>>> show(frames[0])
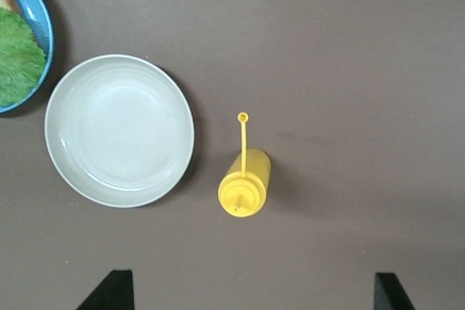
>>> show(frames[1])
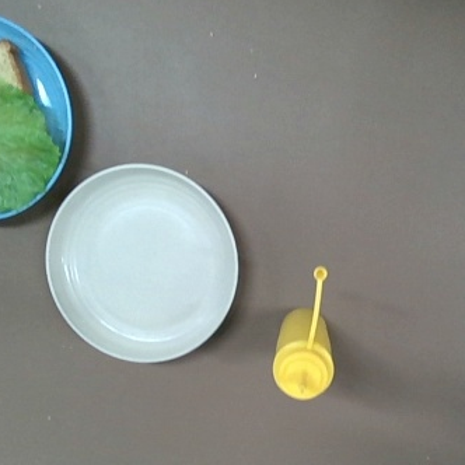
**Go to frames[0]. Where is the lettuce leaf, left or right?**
Left.

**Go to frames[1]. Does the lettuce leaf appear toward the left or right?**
Left.

